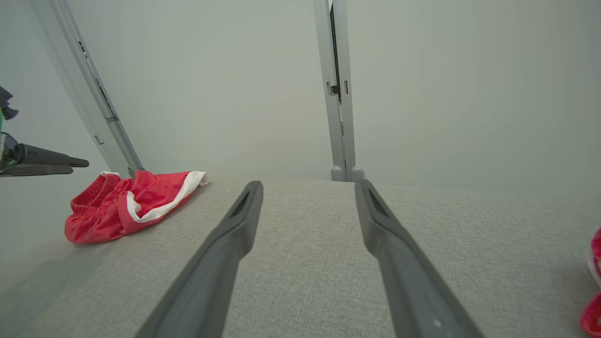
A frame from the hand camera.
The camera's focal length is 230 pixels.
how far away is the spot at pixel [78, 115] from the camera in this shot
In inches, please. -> 30.5 in
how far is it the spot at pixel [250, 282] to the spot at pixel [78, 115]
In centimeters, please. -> 94.3 cm
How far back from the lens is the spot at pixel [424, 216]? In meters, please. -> 0.299 m
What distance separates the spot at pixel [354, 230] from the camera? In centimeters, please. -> 29.2 cm
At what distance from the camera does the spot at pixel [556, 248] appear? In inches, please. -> 8.8 in
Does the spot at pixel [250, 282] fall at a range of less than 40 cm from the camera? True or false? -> true
